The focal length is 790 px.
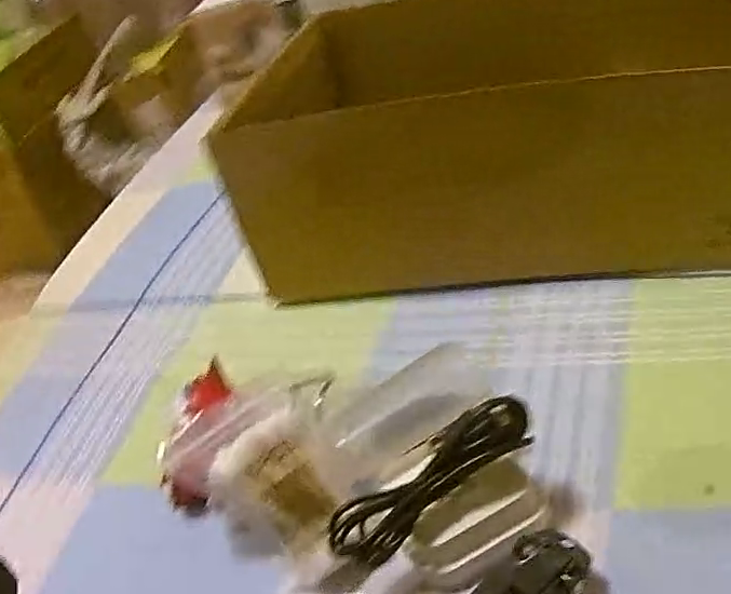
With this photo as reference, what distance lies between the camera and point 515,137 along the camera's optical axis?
0.42 meters

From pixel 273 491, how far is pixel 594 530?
139 mm

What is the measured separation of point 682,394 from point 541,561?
0.13 meters

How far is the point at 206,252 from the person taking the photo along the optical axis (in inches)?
24.76

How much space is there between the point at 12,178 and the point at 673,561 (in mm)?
1265

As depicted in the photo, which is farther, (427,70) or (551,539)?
(427,70)

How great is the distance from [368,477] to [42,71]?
126.8 cm

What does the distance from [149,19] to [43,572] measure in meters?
1.69

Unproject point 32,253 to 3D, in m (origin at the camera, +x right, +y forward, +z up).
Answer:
(-0.598, 1.363, 0.094)

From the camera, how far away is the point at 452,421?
328 millimetres

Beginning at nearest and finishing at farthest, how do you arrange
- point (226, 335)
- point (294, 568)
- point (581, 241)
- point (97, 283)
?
point (294, 568) → point (581, 241) → point (226, 335) → point (97, 283)

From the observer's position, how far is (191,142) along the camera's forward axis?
32.60 inches

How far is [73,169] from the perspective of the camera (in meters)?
1.41

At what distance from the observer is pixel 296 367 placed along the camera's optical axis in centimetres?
48.0

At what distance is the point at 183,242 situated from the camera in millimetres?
656

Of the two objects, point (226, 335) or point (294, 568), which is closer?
point (294, 568)

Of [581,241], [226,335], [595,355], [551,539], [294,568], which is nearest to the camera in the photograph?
[551,539]

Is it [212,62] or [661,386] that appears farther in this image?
[212,62]

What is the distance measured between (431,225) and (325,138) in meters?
0.08

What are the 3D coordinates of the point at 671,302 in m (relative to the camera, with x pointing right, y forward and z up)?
(0.168, 0.428, -0.001)

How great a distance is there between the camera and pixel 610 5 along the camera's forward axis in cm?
55.5

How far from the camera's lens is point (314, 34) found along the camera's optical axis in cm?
61.1

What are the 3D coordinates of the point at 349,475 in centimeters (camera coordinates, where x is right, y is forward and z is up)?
(-0.8, 34.7, -7.7)
